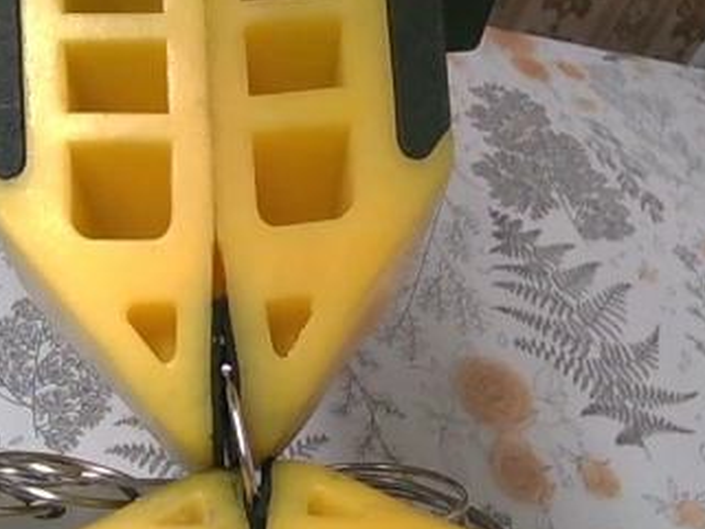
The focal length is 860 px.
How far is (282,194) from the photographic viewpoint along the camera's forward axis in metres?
0.10

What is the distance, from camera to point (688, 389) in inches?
18.49

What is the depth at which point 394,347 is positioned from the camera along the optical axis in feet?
1.37

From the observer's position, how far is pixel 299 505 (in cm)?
8.2

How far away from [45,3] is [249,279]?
36mm

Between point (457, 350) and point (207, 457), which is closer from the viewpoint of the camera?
point (207, 457)

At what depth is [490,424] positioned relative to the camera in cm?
40.7

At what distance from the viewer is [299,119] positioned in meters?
0.09

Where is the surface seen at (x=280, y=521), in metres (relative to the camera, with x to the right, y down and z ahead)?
(-0.007, 0.023, 0.078)

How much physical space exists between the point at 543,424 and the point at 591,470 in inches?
1.09

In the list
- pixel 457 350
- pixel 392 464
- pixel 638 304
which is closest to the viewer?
pixel 392 464

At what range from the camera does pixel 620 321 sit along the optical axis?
0.49m

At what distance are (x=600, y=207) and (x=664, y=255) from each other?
47 millimetres

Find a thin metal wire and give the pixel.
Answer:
(231, 400)

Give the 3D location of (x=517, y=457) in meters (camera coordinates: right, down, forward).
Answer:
(0.071, 0.084, 0.399)

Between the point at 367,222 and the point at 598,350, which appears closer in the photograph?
the point at 367,222

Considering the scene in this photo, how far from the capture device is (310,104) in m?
0.09

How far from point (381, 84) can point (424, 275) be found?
37.3 cm
